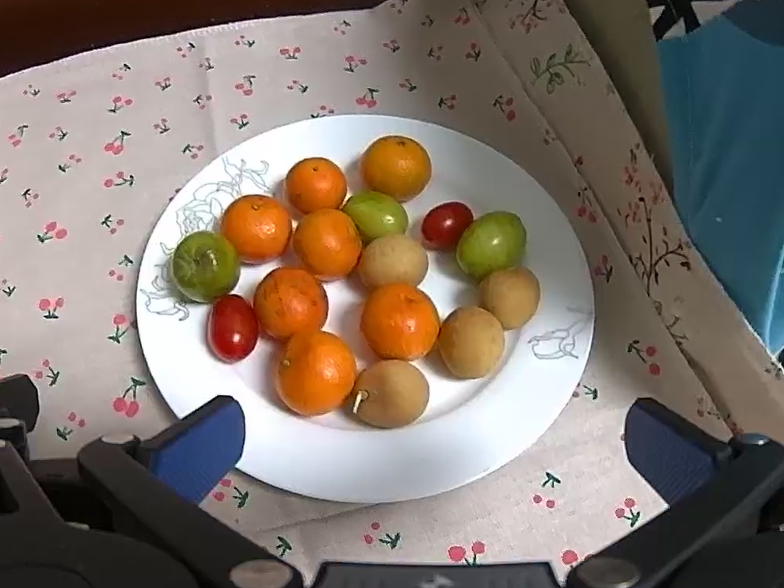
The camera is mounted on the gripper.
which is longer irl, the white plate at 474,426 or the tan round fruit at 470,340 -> The white plate
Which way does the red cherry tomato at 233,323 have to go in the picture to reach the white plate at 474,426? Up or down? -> Down
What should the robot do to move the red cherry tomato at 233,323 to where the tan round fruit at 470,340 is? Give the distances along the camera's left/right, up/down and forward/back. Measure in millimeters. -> 96 mm right, 6 mm down, 3 mm forward
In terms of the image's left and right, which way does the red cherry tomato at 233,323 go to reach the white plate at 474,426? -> Right
